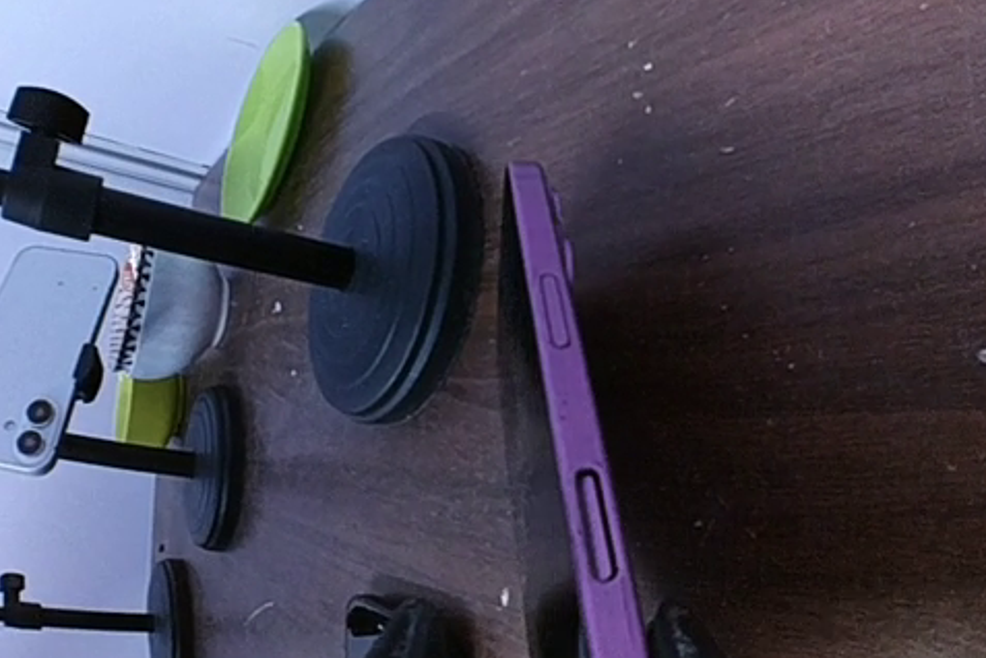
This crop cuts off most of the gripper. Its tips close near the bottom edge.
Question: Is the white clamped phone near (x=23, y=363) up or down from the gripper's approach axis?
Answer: down

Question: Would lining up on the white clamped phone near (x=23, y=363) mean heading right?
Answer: no

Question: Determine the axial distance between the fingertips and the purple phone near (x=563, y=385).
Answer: around 2.3 centimeters

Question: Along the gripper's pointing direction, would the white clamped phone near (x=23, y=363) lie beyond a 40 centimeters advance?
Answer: no

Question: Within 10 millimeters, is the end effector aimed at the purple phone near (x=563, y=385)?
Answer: no

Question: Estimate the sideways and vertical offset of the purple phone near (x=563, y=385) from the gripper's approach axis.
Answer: right by 0.3 centimeters, up by 2.8 centimeters

